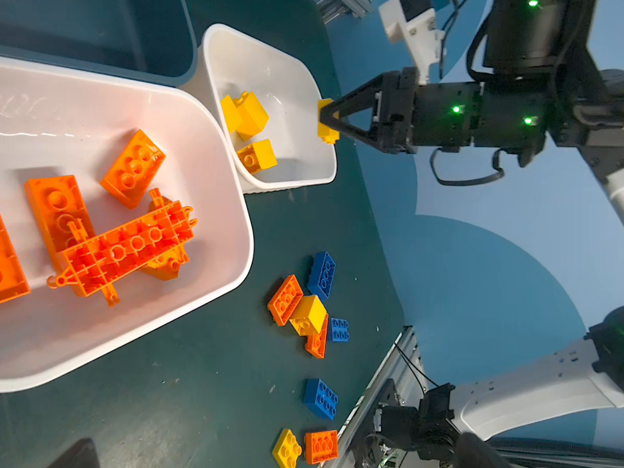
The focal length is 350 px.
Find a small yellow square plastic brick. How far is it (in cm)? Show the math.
Position in the image: (309, 317)
Opposite edges: (299, 334), (320, 300)
Size in pixels = sqrt((320 - 299)^2 + (334 - 300)^2) = 40 px
Real size ≈ 5.1 cm
Distance from the camera = focal length * real size / size in pixels = 350 * 5.1 / 40 = 44.6 cm
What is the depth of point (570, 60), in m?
0.275
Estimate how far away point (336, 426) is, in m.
0.511
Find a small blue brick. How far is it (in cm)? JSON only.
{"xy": [320, 397], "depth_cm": 45.7}
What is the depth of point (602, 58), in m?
0.587
